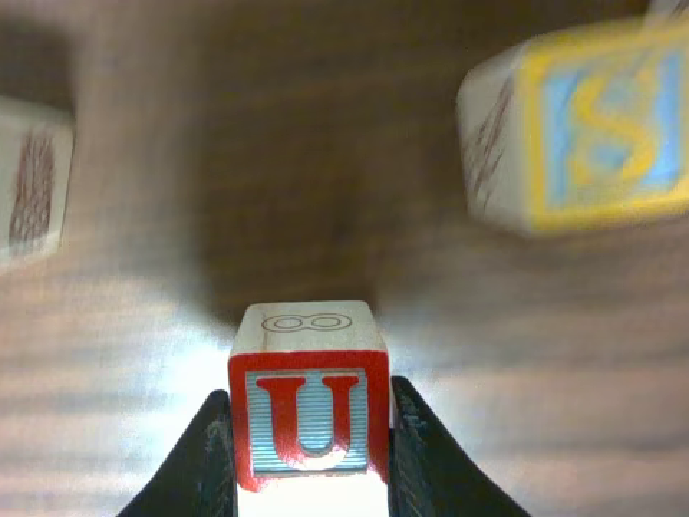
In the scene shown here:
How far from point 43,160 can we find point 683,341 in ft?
0.511

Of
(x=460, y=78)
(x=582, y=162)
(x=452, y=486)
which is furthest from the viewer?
(x=460, y=78)

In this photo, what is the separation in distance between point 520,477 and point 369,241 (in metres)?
0.076

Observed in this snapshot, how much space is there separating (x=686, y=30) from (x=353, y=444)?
0.287 feet

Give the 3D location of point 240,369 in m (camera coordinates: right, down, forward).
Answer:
(-0.019, 0.020, 0.082)

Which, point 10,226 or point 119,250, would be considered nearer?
point 10,226

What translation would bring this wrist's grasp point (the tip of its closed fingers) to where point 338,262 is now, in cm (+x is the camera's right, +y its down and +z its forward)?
(0.8, -3.4, 1.8)

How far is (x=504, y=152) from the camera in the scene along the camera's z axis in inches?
3.46

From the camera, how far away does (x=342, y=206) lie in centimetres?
11.0

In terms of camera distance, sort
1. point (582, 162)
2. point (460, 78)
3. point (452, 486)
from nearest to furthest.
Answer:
point (452, 486) → point (582, 162) → point (460, 78)

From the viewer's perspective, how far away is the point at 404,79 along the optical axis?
0.346 ft

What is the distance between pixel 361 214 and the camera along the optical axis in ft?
0.364

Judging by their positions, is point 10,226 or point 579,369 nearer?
point 10,226

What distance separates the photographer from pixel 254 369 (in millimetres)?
82

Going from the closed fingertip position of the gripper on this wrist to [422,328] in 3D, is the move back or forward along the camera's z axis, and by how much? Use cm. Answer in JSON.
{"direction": "forward", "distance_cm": 2.4}

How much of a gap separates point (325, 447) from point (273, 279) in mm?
42

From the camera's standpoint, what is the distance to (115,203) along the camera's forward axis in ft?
0.347

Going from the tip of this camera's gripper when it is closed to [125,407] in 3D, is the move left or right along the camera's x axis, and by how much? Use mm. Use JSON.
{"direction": "left", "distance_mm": 47}

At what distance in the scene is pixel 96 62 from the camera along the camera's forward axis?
0.099 meters

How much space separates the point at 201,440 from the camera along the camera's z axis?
0.071 metres

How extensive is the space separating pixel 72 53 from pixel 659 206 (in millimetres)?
121

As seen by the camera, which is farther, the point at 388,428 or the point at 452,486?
the point at 388,428

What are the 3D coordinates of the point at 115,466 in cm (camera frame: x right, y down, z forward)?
(-6.2, 5.6, 12.0)

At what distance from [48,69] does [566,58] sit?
0.345 ft

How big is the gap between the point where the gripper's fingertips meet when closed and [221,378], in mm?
31

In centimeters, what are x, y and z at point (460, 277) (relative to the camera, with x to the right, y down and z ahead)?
(2.8, 0.5, 11.6)

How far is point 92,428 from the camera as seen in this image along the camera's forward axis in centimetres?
11.7
